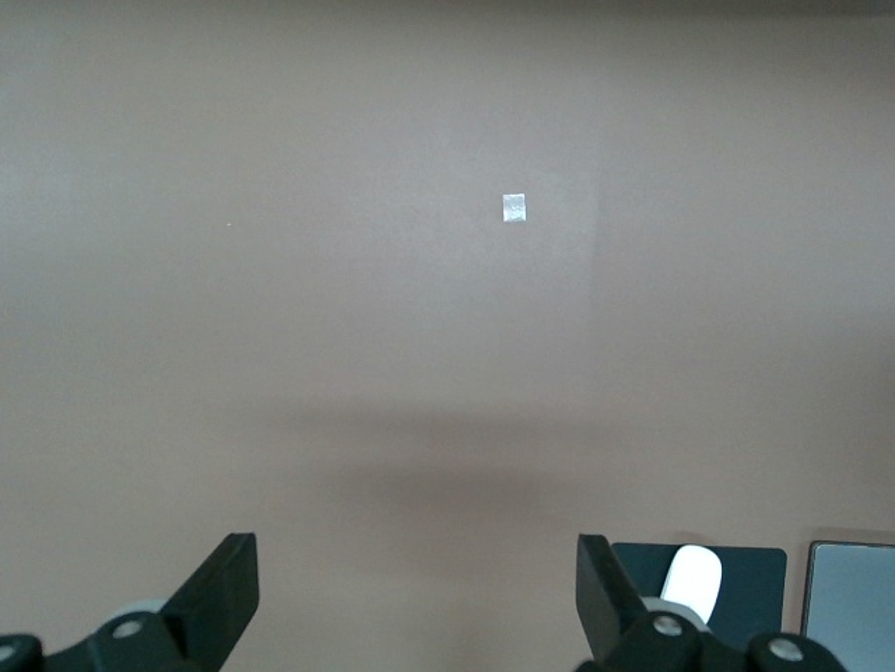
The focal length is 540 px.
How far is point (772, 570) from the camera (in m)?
0.63
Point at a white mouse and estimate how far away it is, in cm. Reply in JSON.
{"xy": [691, 573], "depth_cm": 61.8}
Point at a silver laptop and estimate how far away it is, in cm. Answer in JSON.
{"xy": [850, 604], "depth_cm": 62.4}
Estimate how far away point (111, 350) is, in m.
0.63
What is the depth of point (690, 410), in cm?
61.5
